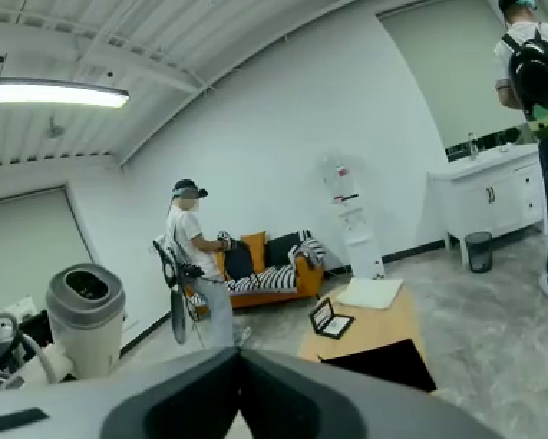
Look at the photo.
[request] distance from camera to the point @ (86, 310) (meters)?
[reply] around 0.11 m
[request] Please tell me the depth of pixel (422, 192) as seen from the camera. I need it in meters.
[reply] around 2.00 m
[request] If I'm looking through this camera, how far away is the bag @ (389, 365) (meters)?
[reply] around 0.59 m
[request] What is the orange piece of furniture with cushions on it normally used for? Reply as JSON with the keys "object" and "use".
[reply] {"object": "sofa", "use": "sitting or lounging on"}
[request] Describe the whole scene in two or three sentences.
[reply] This is a tilted, wide-angle view of a bright room with white walls, a grey floor and a long ceiling light. Two people wearing gear on their backs stand in the room, one near an orange sofa with cushions and the other by a white cabinet with a sink tap. A light wooden table, a white water dispenser and a dark bin are also in view, with part of the gripper along the bottom edge.
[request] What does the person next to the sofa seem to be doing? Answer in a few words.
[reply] Possibly handling or arranging the sofa cushions
